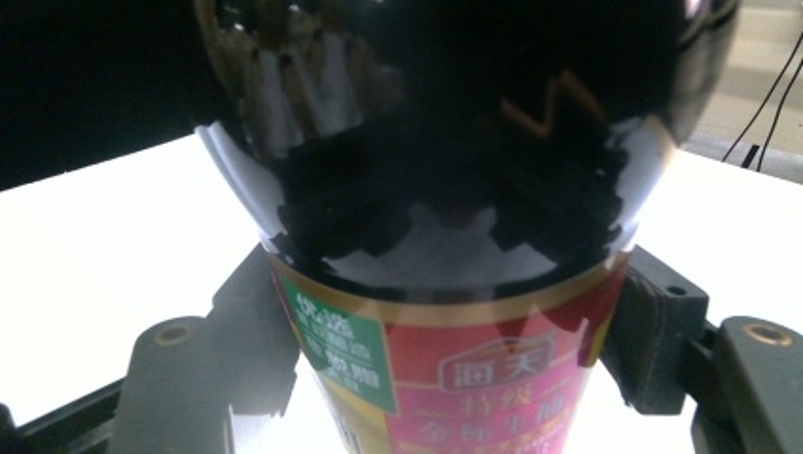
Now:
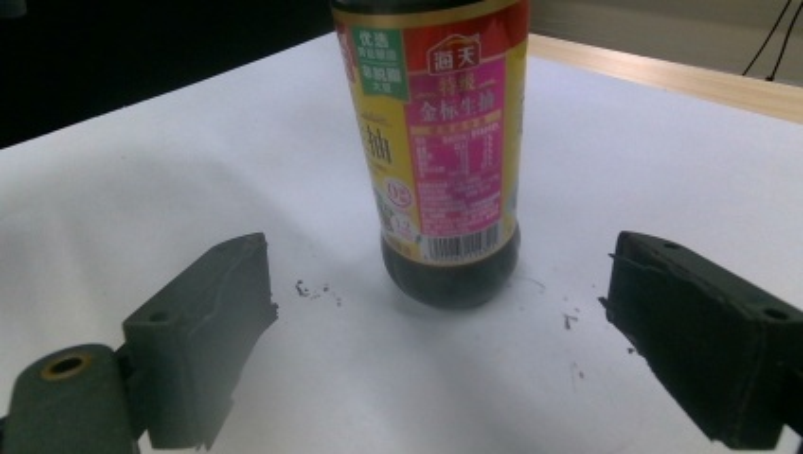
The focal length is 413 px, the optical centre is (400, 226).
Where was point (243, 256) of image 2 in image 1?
on the gripper
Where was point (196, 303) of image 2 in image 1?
on the gripper
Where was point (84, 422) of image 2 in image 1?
on the gripper
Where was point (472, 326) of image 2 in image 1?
out of view
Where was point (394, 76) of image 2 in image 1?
[367, 378]
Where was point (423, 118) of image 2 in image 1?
[424, 438]
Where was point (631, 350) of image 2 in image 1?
out of view
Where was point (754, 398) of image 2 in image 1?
on the gripper
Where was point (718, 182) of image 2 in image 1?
out of view
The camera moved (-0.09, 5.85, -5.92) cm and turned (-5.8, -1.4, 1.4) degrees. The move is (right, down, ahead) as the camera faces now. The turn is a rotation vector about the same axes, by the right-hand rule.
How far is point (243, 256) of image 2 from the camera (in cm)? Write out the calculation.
Same point in image 1: it moves with the camera, so can't triangulate
Depth ≈ 7.3 cm
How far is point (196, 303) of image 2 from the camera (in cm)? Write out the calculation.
Same point in image 1: it moves with the camera, so can't triangulate
Depth ≈ 6.0 cm
